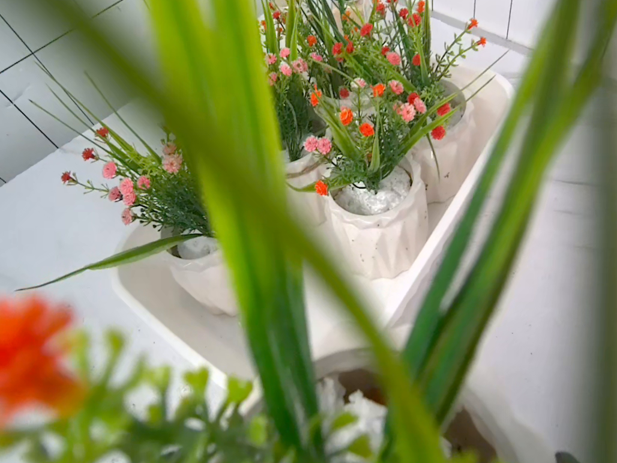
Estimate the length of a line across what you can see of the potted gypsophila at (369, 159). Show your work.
Physical size ≈ 14.8 cm
Opposite edges: (347, 262), (387, 82)
Size in the image = √((387 − 347)² + (262 − 82)²) = 184 px
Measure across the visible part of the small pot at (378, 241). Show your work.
Physical size ≈ 8.2 cm
Opposite edges: (338, 248), (427, 204)
Size in the image = √((427 − 338)² + (248 − 204)²) = 99 px
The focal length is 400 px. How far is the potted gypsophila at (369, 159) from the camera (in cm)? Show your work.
Distance = focal length × physical size ÷ size in the image = 400 × 14.8 ÷ 184 = 32.2 cm
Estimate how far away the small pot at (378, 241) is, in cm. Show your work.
Distance = focal length × physical size ÷ size in the image = 400 × 8.2 ÷ 99 = 33.1 cm
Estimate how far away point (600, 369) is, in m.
0.301
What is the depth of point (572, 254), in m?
0.355
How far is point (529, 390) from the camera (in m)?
0.304
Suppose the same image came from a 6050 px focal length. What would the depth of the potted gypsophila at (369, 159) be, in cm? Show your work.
Distance = focal length × physical size ÷ size in the image = 6050 × 14.8 ÷ 184 = 486.6 cm
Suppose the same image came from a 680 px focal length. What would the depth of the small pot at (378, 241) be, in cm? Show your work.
Distance = focal length × physical size ÷ size in the image = 680 × 8.2 ÷ 99 = 56.3 cm
